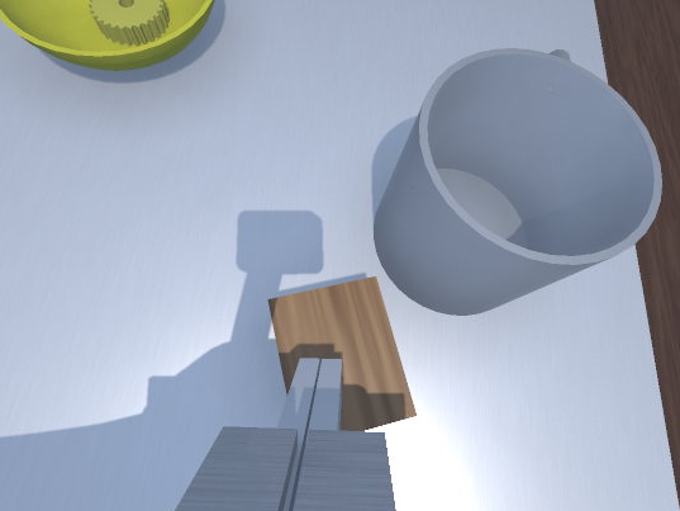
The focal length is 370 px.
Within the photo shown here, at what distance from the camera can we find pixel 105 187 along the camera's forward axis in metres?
0.199

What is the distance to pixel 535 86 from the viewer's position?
162mm

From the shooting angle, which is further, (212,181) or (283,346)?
(212,181)

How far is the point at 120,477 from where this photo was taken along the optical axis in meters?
0.153

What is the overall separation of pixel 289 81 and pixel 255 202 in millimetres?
86

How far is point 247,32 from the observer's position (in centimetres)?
24.7

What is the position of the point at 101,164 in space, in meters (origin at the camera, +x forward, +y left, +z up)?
(0.203, 0.130, 0.049)

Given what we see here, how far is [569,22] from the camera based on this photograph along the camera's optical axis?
0.934 ft

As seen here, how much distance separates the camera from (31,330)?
0.556 ft

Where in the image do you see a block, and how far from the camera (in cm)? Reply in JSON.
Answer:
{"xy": [352, 339], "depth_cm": 15.9}

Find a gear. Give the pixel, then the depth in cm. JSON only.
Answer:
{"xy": [129, 10], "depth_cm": 22.3}

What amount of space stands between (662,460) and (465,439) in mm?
101

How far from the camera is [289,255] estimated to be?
0.644 feet

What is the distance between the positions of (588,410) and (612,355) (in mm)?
34

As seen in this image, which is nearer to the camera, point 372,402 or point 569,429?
point 372,402

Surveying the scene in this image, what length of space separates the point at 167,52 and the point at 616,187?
0.743 feet

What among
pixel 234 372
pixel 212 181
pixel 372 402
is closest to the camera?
pixel 372 402

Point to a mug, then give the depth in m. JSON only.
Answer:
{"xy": [516, 179], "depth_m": 0.206}

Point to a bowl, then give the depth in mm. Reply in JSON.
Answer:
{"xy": [70, 20], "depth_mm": 229}

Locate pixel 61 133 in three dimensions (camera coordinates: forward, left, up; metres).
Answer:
(0.207, 0.154, 0.067)

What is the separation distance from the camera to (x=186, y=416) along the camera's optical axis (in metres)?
0.164
